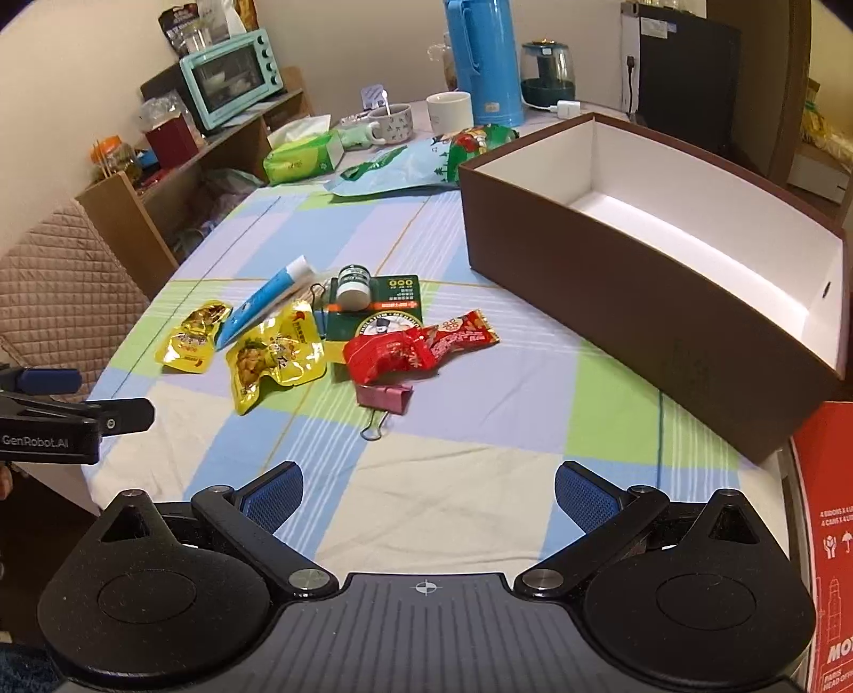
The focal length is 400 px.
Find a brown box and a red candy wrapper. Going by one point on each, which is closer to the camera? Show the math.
Brown box: at (659, 287), depth ≈ 23.2 cm
Red candy wrapper: at (419, 347), depth ≈ 34.0 cm
Compare the depths: 23.2 < 34.0
Answer: brown box
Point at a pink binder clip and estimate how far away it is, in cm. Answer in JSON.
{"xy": [389, 398], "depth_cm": 31.3}
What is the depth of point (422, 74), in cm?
113.5
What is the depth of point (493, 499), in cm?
26.1
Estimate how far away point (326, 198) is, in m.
0.582
